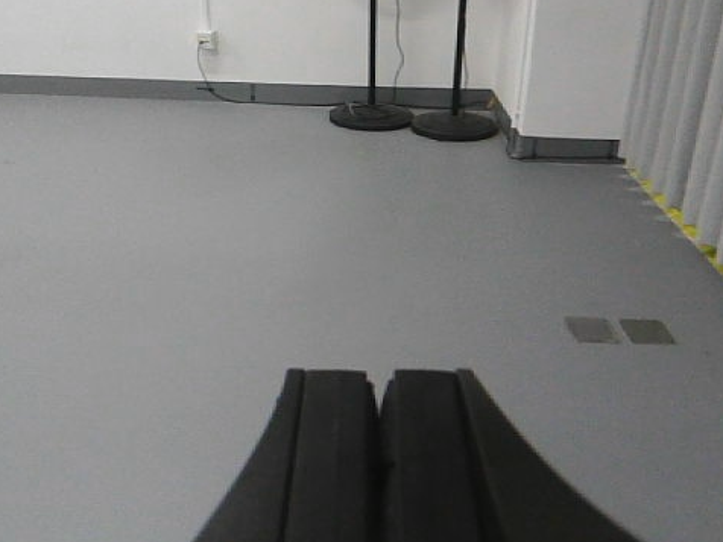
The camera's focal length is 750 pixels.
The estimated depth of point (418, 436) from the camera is 0.4 ft.
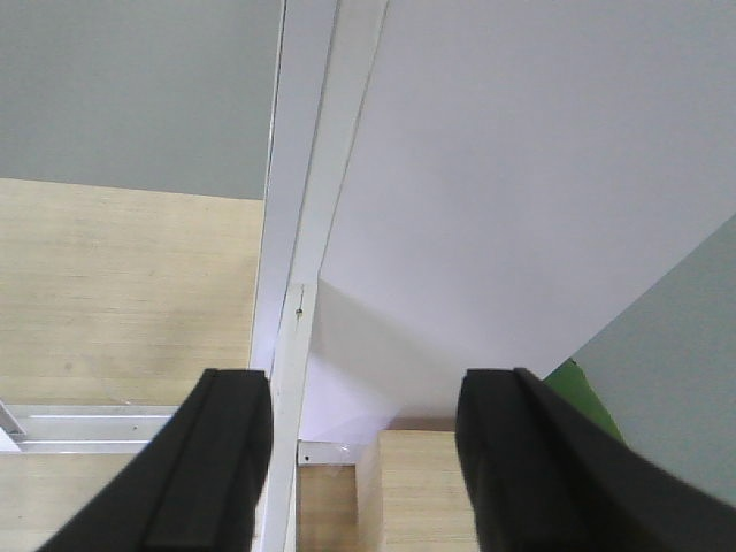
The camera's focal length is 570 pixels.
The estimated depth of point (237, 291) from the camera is 4.2 ft.
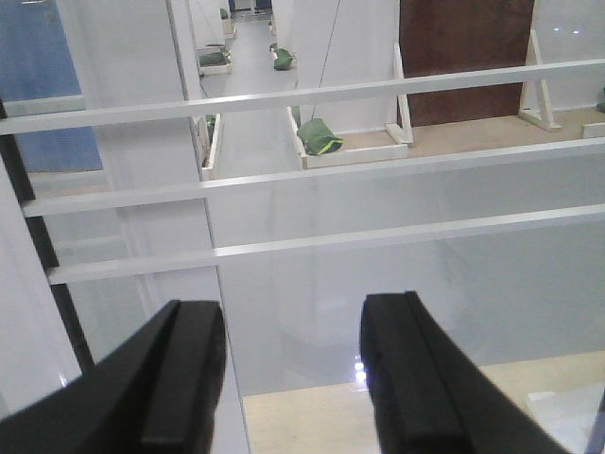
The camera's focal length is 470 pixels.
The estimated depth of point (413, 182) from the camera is 1.3 ft.
